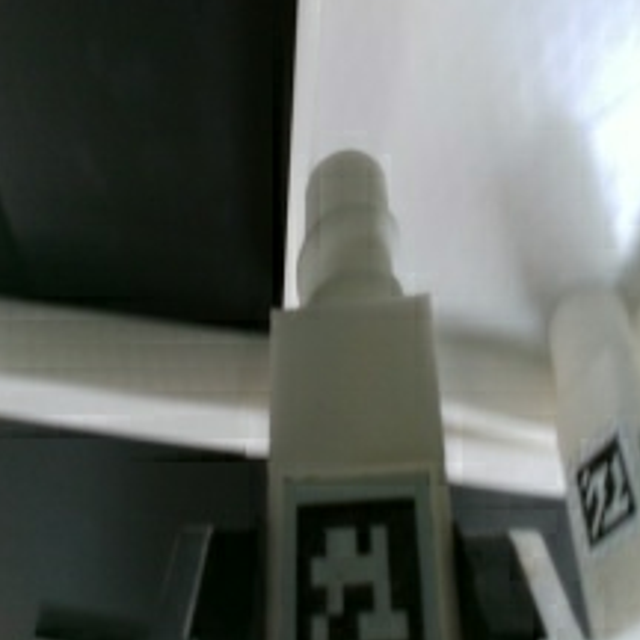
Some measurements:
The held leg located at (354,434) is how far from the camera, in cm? 8.0 centimeters
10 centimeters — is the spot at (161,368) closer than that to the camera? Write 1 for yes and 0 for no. 0
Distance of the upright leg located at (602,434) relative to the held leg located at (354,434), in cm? 17.7 centimeters
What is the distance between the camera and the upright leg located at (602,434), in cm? 20.9 centimeters
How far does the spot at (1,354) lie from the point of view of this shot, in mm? 251 millimeters
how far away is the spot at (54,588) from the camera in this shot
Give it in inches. 17.0 inches
